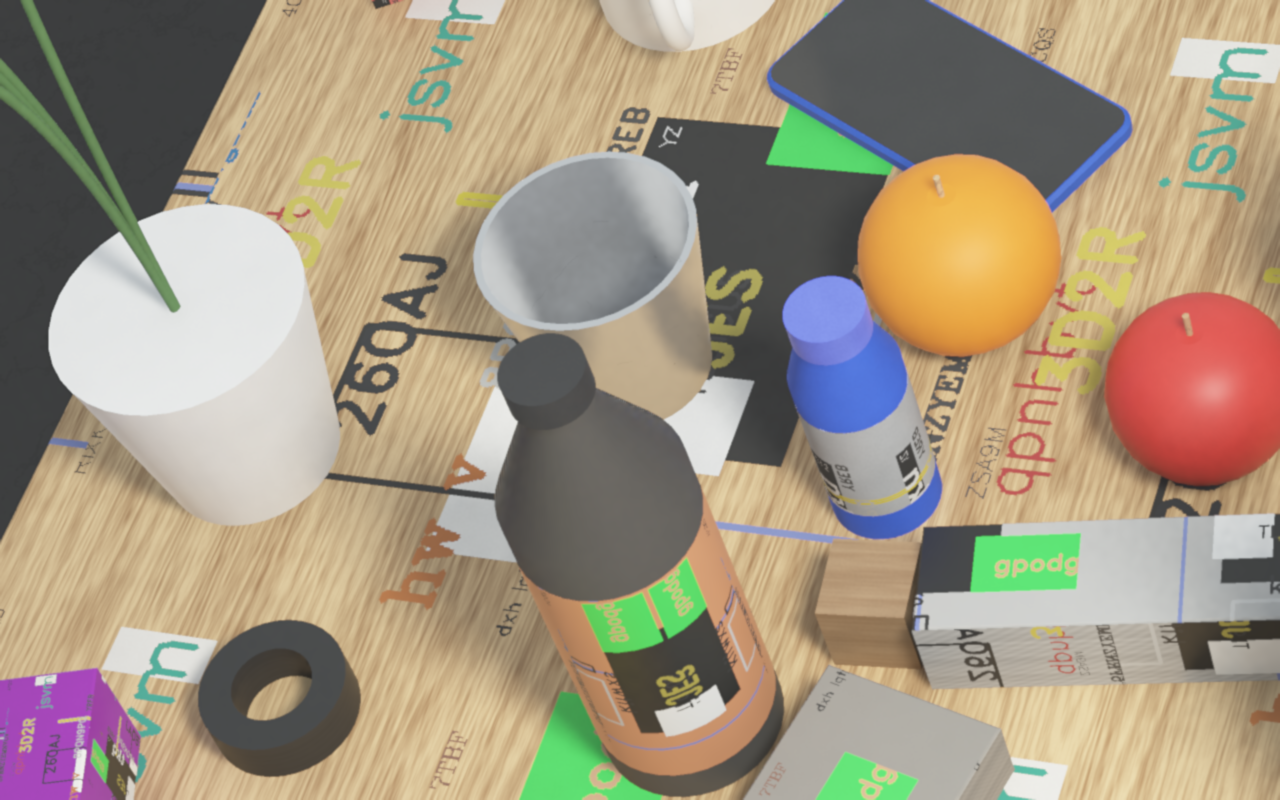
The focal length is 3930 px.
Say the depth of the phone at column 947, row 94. Estimated at 1.58 metres.
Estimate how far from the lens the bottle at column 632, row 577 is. It's about 1.31 metres away.
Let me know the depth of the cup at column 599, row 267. The camera is 1.54 metres from the cup at column 599, row 267.
